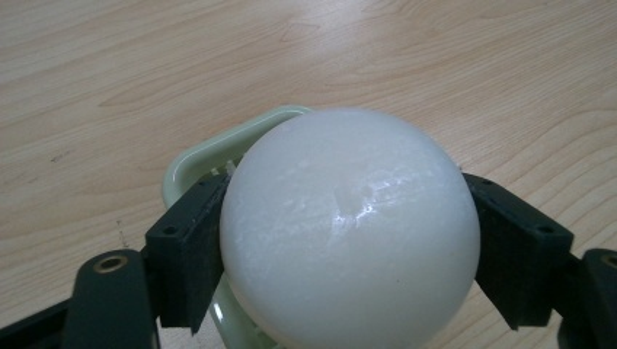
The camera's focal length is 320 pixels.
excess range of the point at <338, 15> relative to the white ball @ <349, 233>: 17.0 cm.
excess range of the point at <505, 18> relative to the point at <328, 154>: 16.6 cm.
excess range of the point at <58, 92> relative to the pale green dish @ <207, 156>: 5.0 cm.
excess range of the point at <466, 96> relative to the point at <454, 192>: 13.2 cm.
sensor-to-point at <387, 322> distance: 6.5 cm.
